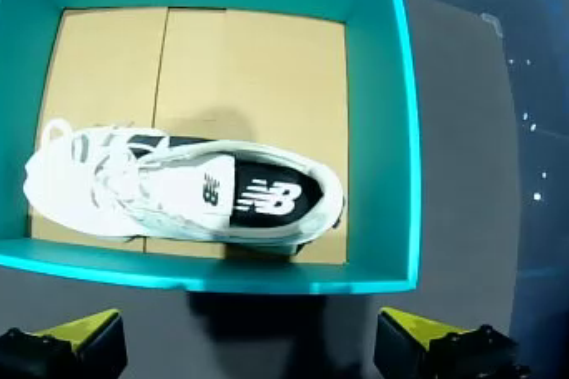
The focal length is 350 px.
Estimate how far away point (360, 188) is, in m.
0.336
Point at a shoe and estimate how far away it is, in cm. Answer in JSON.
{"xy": [107, 182], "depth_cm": 27.3}
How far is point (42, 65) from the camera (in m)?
0.345
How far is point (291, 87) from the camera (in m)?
0.375
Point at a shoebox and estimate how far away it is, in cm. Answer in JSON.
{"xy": [263, 35], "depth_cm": 37.8}
